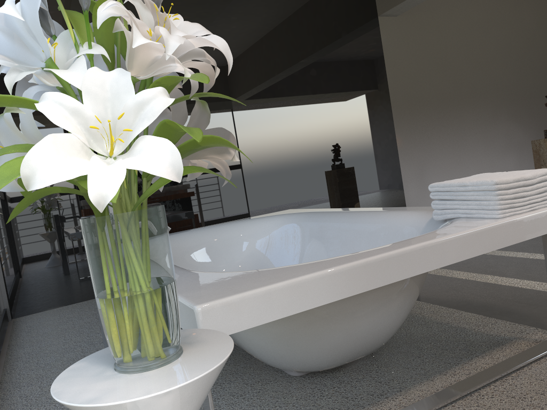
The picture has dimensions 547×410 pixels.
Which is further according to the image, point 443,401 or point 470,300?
point 470,300

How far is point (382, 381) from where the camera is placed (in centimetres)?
163

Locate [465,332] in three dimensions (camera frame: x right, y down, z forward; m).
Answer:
(0.78, 0.54, 1.94)

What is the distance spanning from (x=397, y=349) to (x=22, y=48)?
5.54 feet

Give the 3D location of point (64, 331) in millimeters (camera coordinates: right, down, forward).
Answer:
(-1313, 828, 2981)

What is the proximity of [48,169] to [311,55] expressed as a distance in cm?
456

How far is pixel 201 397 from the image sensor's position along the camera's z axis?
0.77 metres

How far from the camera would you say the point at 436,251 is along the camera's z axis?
1.36 meters

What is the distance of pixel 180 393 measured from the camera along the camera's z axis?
0.71 metres

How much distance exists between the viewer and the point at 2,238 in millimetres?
3587

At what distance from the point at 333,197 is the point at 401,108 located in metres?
1.38

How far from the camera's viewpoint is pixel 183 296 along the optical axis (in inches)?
45.5

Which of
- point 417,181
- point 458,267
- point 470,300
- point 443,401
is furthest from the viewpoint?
point 417,181

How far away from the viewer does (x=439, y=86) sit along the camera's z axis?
18.5 feet

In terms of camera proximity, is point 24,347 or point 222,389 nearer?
point 222,389

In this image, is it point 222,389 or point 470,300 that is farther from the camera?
point 470,300

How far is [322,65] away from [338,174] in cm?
114

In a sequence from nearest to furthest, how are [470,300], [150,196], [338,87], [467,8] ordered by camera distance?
[470,300] < [150,196] < [338,87] < [467,8]

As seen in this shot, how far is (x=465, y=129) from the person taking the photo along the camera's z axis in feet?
19.1

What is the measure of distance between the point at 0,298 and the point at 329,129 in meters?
3.65

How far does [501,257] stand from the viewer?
306cm

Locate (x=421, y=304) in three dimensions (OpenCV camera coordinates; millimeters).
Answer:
(743, 525, 2383)

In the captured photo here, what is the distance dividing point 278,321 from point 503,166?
555cm
